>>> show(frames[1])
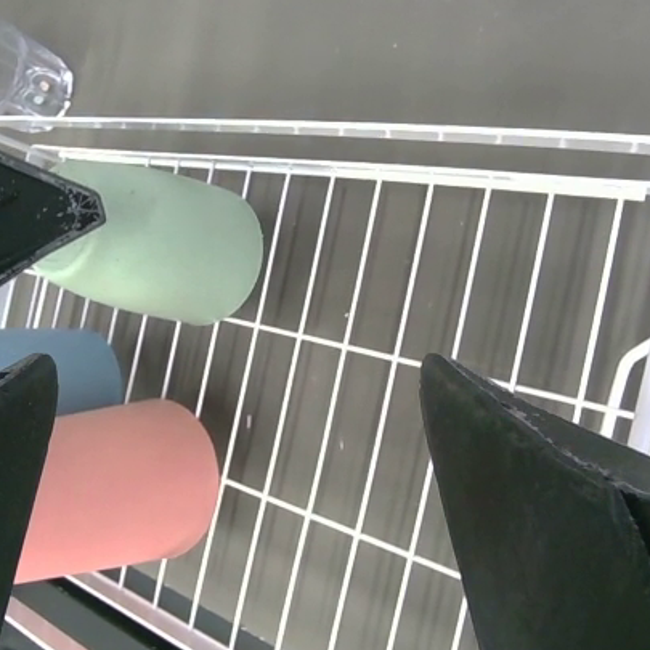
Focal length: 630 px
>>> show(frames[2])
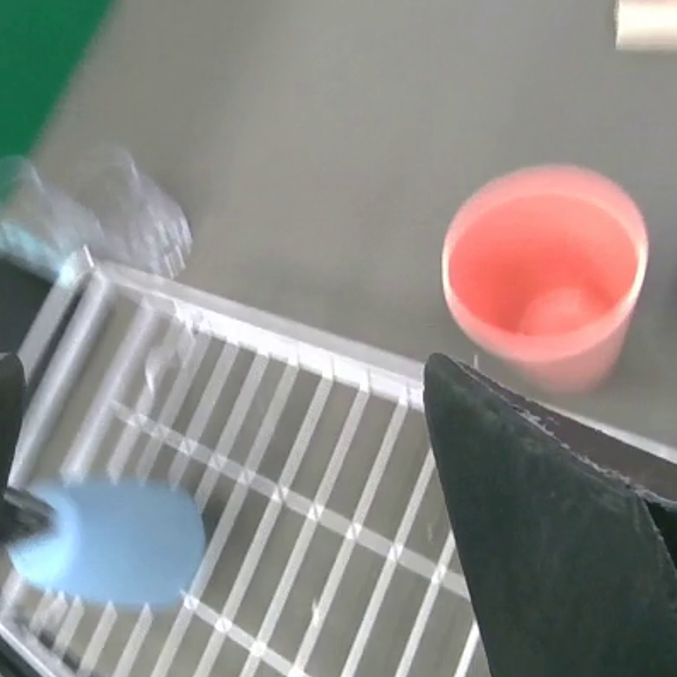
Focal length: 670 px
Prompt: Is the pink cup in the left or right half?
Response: Right.

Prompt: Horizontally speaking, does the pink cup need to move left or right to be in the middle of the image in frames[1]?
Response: Right.

